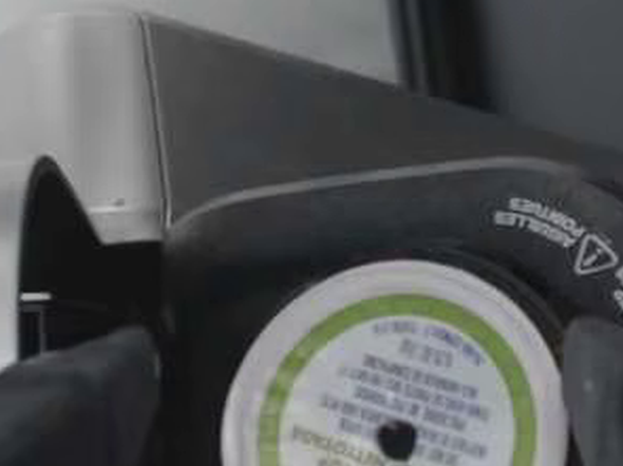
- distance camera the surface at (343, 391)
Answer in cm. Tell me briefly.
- Around 18.8 centimetres.
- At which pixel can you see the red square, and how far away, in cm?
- I can't spot any red square.
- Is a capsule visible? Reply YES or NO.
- YES
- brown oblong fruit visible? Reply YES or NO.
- NO
